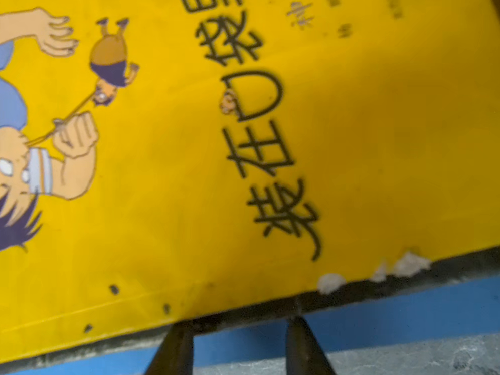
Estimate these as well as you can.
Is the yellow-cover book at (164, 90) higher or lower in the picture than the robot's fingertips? Higher.
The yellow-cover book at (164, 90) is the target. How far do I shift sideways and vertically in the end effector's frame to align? 19 millimeters to the left, then 57 millimeters up.
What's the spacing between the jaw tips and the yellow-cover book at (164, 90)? 68 millimeters.
